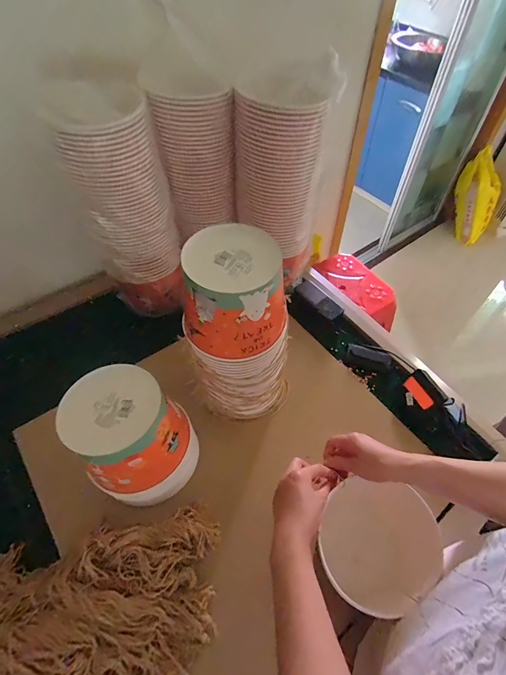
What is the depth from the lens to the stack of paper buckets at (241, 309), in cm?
56.3
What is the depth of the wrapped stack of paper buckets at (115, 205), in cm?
64.1
